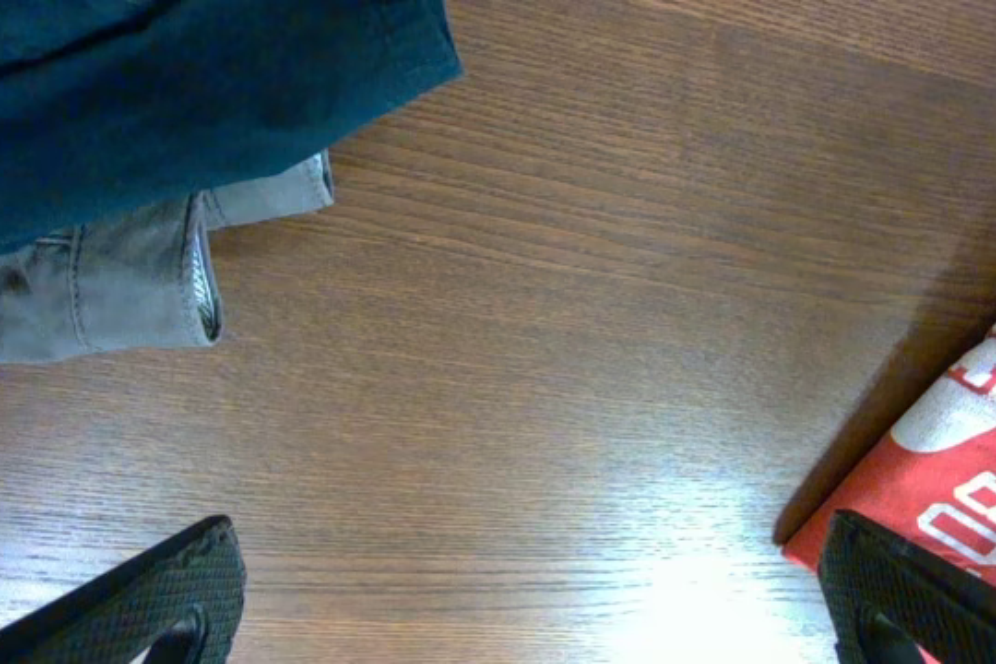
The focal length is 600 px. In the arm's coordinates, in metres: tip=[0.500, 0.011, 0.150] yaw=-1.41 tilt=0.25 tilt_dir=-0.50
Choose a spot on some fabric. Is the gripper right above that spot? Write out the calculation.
Fabric: at (991, 476)
Spot straight below the gripper: (474, 316)
Error right in the picture ≈ 0.231 m
Error up in the picture ≈ -0.074 m
Picture right, in the arm's axes = (cos(yaw), sin(yaw)) = (cos(-1.41), sin(-1.41)) = (0.160, -0.987)
Picture up, in the arm's axes = (-sin(yaw), cos(yaw)) = (0.987, 0.160)
Move = error right × picture right + error up × picture up = 0.231 × (0.160, -0.987) + (-0.074) × (0.987, 0.160) = (-0.036, -0.240) m
Target = tip + move = (0.500, 0.011) + (-0.036, -0.240) = (0.464, -0.229) m
Distance to move = √((-0.036)² + (-0.240)²) = 0.243 m
Lined up (within 0.02 m)? 0.243 ≥ 0.02, so no
